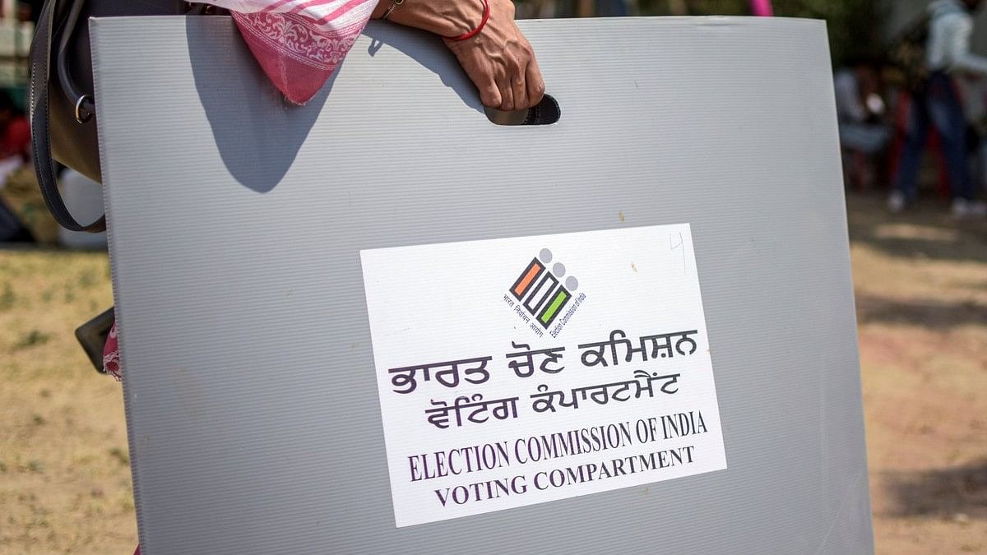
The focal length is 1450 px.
- real length of the handle cutout?
1. 0.1 feet
2. 0.6 feet
3. 0.2 feet
4. 0.4 feet
- 3.
- I'm curious how wide the white paper sign is.
1. 0.5 feet
2. 0.9 feet
- 2.
- How far back from the lens is the white paper sign?
1. 4.1 feet
2. 8.7 feet
3. 18.1 feet
4. 2.0 feet
- 1.
- So how far away from us is the handle cutout in this picture?
1. 2.0 feet
2. 4.3 feet
3. 9.2 feet
- 2.
